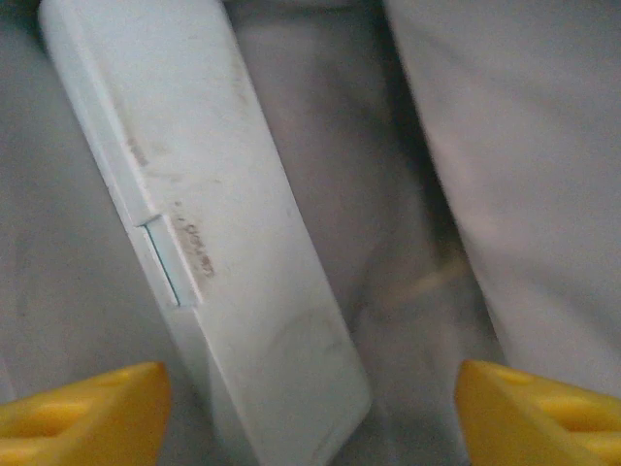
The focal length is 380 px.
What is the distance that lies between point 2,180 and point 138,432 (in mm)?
75

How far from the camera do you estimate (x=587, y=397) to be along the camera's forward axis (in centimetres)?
7.2

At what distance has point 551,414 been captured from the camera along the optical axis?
7.1 cm

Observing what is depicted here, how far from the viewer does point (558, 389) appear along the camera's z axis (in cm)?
7.5

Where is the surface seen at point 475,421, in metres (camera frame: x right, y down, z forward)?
(0.037, 0.041, 0.085)

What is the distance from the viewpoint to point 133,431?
0.08 m

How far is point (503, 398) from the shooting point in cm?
7.4

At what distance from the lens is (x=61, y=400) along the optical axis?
0.231ft

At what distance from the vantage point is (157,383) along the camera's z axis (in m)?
0.09

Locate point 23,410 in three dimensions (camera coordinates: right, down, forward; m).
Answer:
(-0.052, 0.031, 0.068)

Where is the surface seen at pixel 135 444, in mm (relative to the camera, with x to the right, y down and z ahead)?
(-36, 42, 77)

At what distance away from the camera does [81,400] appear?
0.07 meters

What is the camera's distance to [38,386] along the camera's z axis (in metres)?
0.10
